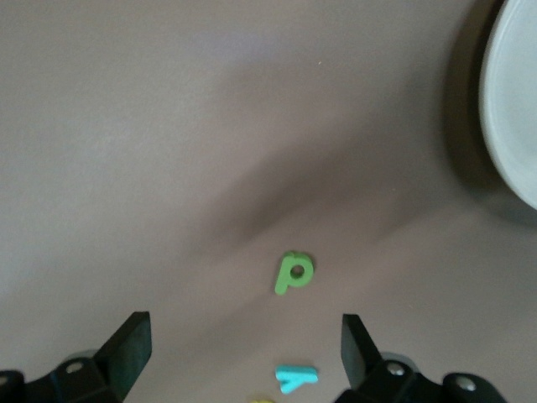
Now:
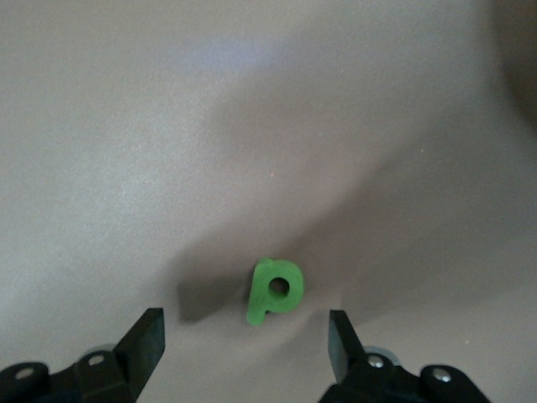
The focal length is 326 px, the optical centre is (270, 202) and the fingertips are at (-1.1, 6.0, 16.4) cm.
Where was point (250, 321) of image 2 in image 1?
[277, 292]
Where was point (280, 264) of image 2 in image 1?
[298, 257]
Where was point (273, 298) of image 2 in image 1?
[293, 277]
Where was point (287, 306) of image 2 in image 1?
[303, 282]
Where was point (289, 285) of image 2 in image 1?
[304, 269]
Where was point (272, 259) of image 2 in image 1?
[292, 252]
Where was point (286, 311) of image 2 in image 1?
[302, 285]
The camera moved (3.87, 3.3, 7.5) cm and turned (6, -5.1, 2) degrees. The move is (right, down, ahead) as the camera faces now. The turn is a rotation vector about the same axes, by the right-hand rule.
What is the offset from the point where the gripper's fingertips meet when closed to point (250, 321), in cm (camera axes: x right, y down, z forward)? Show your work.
Match in image 1: (277, 292)
Lens distortion: small
Without the rotation = (277, 292) rotated by (-6, 5.1, -2) degrees = (311, 330)
Parallax in x = 311 − 250 = 61 px
Pixels from centre = 311 − 270 = 41 px
Depth = (focal length × move right − pixels from centre × move ahead) / parallax = (326 × 3.87 − 41 × 7.5) / 61 = (1261.62 − 307.5) / 61 = 954.12 / 61 = 15.6 cm
Right of the camera = (x − centre x) × depth / focal length = (250 − 270) × 15.6 / 326 = -1.0 cm
Down from the camera = (y − centre y) × depth / focal length = (321 − 202) × 15.6 / 326 = 5.7 cm
Offset = (right, down, depth) − fingertips = (-1.0, 5.7, 15.6) − (-1.1, 6.0, 16.4) = (0.1, -0.3, -0.8) cm
Between the fingers? yes
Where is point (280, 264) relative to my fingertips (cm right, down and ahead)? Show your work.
Match in image 1: (298, 257)
Lens distortion: small
Without the rotation = (298, 257) rotated by (-6, 5.1, -2) degrees = (331, 292)
Parallax in x = 331 − 280 = 51 px
Pixels from centre = 331 − 270 = 61 px
Depth = (focal length × move right − pixels from centre × move ahead) / parallax = (326 × 3.87 − 61 × 7.5) / 51 = (1261.62 − 457.5) / 51 = 804.12 / 51 = 15.8 cm
Right of the camera = (x − centre x) × depth / focal length = (280 − 270) × 15.8 / 326 = 0.5 cm
Down from the camera = (y − centre y) × depth / focal length = (264 − 202) × 15.8 / 326 = 3.0 cm
Offset = (right, down, depth) − fingertips = (0.5, 3.0, 15.8) − (-1.1, 6.0, 16.4) = (1.6, -3.0, -0.6) cm
Between the fingers? no
